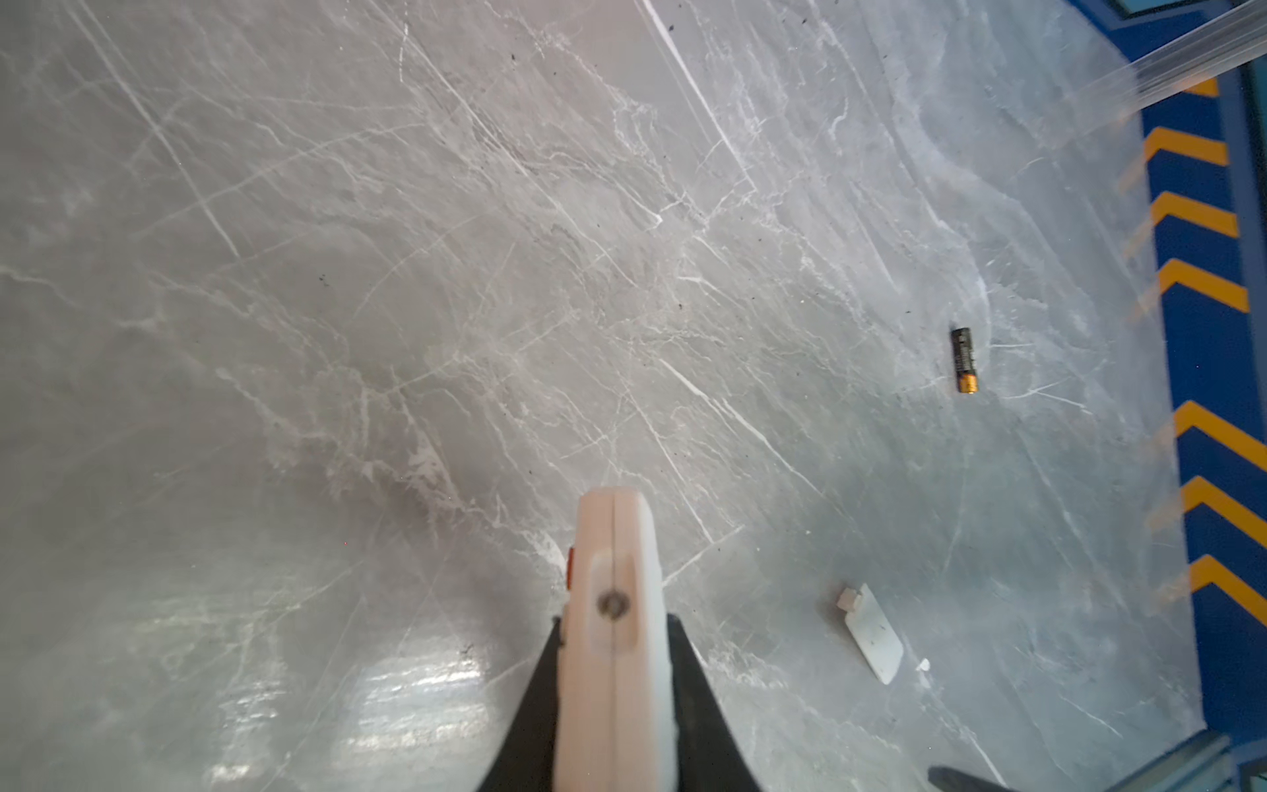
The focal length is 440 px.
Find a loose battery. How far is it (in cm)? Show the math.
Position in the image: (964, 360)
Edges: (959, 328), (968, 393)
Size in the image = sqrt((968 - 959)^2 + (393 - 328)^2) = 66 px
True size ≈ 4.4 cm
Depth = focal length * true size / size in the image = 440 * 4.4 / 66 = 29.3 cm
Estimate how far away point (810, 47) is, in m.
0.283
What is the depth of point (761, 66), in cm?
26.2
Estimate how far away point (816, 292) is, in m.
0.265
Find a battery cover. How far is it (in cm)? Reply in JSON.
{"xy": [875, 637], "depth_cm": 25.2}
